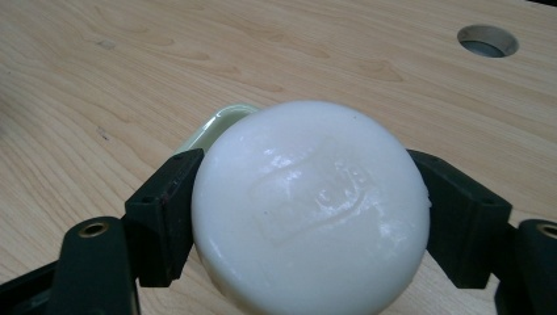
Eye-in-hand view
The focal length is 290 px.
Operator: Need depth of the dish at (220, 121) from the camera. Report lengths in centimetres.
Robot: 18.4 centimetres
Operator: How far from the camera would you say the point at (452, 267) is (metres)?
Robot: 0.073 metres
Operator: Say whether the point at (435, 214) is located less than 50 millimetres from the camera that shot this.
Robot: No
